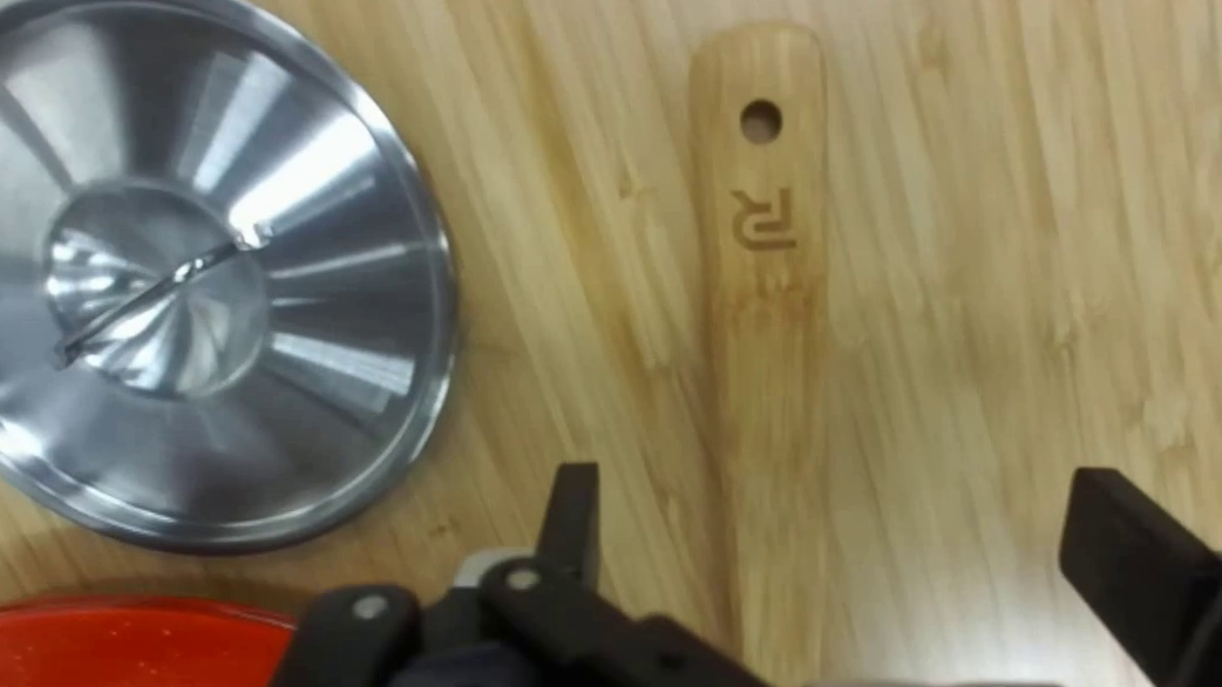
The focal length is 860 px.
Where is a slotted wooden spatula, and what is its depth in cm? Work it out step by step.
Position in the image: (772, 365)
Edges: (705, 352), (830, 350)
Span in the image = sqrt((830 - 705)^2 + (352 - 350)^2) = 125 px
Physical span: about 2.5 cm
Distance from the camera = focal length * physical span / span in the image = 860 * 2.5 / 125 = 17.2 cm
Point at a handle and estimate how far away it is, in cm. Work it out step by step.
Position in the image: (773, 457)
Edges: (706, 355), (830, 350)
Span in the image = sqrt((830 - 706)^2 + (355 - 350)^2) = 124 px
Physical span: about 2.5 cm
Distance from the camera = focal length * physical span / span in the image = 860 * 2.5 / 124 = 17.3 cm
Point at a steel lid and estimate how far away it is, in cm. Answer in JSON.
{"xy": [181, 271], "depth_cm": 17.5}
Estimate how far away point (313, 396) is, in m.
0.184
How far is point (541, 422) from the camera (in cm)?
19.2
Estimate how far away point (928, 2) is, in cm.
16.3
